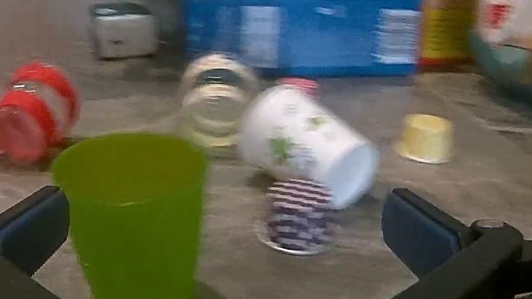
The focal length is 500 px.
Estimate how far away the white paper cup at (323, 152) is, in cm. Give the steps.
Real size: about 10.4 cm
Edges: (246, 112), (373, 179)
Size in the image = sqrt((373 - 246)^2 + (179 - 112)^2) = 144 px
Depth = focal length * real size / size in the image = 500 * 10.4 / 144 = 36.1 cm
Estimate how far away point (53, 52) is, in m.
0.763
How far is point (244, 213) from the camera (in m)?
0.328
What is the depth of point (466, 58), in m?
0.663
